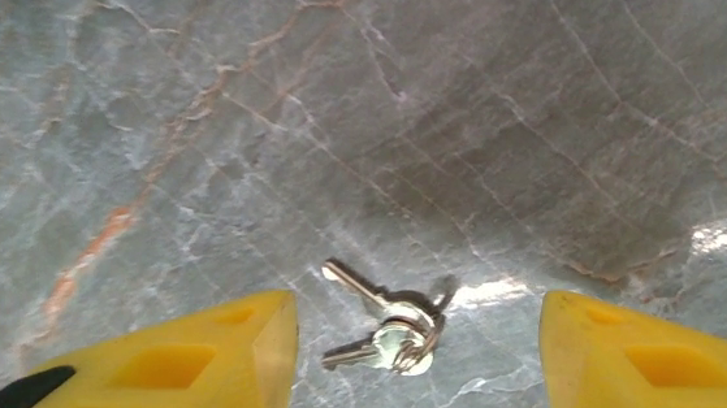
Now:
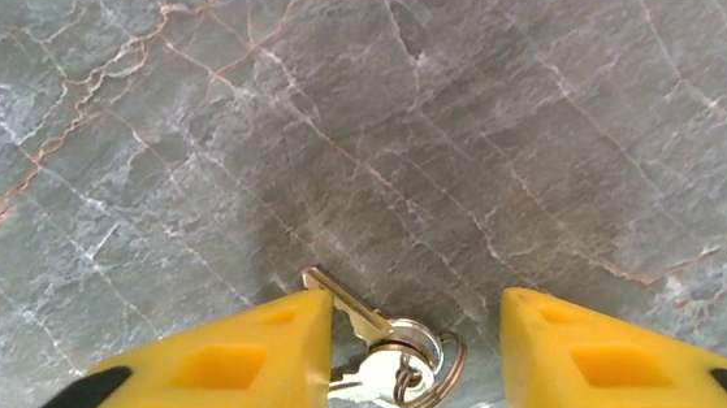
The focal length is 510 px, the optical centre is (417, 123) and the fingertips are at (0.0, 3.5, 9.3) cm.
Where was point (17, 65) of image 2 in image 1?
[133, 114]
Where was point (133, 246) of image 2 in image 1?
[213, 242]
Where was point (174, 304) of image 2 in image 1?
[244, 286]
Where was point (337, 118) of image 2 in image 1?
[343, 145]
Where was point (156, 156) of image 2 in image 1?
[223, 176]
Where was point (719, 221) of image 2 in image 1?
[673, 226]
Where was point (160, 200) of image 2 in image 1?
[228, 209]
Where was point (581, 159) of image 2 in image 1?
[541, 172]
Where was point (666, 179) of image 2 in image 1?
[618, 189]
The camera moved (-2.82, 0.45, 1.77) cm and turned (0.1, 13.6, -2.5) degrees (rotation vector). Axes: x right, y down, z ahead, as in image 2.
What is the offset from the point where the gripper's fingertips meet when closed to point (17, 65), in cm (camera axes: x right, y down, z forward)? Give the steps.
Same point in image 1: (133, 114)
Lens distortion: small
Corrected for the turn = (133, 114) rotated by (-0.1, -13.6, 2.5) degrees = (-53, 96)
Shift in x = -53 - 17 = -70 px
Pixels from centre = -53 - 417 = -470 px
Depth = (focal length * move right - pixels from centre * move ahead) / shift = (510 * (-2.82) - (-470) * 1.77) / (-70) = (-1438.2 - (-831.9)) / (-70) = -606.3 / (-70) = 8.7 cm
Right of the camera = (x - centre x) * depth / focal length = (17 - 417) * 8.7 / 510 = -6.8 cm
Down from the camera = (y - centre y) * depth / focal length = (65 - 123) * 8.7 / 510 = -1.0 cm
From the fingertips = (right, down, depth) - fingertips = (-6.8, -1.0, 8.7) - (0.0, 3.5, 9.3) = (-6.8, -4.5, -0.6) cm
Between the fingers? no
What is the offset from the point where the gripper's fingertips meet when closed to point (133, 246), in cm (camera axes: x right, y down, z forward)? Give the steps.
Same point in image 1: (213, 242)
Lens distortion: small
Corrected for the turn = (213, 242) rotated by (-0.1, -13.6, 2.5) degrees = (48, 247)
Shift in x = 48 - 133 = -85 px
Pixels from centre = 48 - 417 = -369 px
Depth = (focal length * move right - pixels from centre * move ahead) / shift = (510 * (-2.82) - (-369) * 1.77) / (-85) = (-1438.2 - (-653.13)) / (-85) = -785.07 / (-85) = 9.2 cm
Right of the camera = (x - centre x) * depth / focal length = (133 - 417) * 9.2 / 510 = -5.1 cm
Down from the camera = (y - centre y) * depth / focal length = (246 - 123) * 9.2 / 510 = 2.2 cm
From the fingertips = (right, down, depth) - fingertips = (-5.1, 2.2, 9.2) - (0.0, 3.5, 9.3) = (-5.1, -1.3, -0.1) cm
Between the fingers? no
